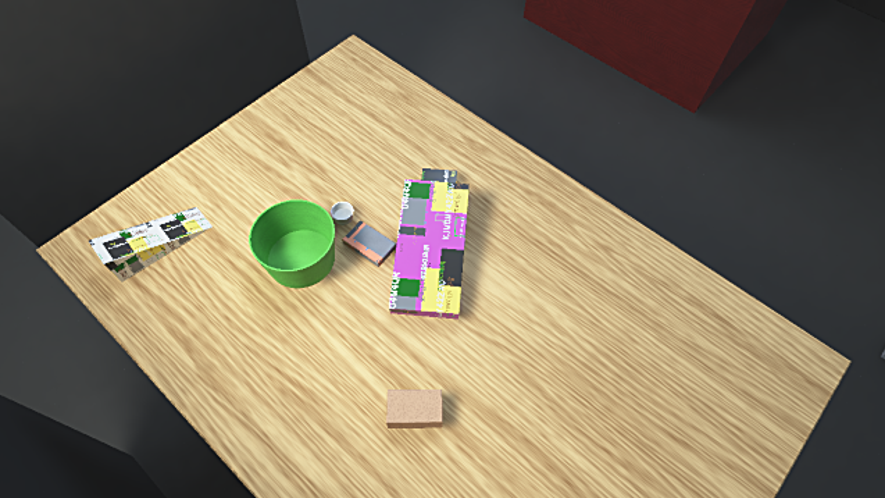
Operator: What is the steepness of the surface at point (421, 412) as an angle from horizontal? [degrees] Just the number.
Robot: 0
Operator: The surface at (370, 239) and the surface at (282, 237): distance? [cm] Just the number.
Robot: 12
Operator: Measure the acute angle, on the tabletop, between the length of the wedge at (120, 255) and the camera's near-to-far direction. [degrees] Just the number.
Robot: 47
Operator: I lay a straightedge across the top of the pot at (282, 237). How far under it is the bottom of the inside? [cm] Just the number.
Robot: 6
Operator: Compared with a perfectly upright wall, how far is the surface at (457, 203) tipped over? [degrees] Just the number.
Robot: 81
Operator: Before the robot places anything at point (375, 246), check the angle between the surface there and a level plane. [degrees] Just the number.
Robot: 0
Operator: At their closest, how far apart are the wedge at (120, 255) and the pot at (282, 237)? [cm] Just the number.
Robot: 9
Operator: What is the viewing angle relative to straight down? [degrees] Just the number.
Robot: 31
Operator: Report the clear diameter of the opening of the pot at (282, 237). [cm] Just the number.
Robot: 11
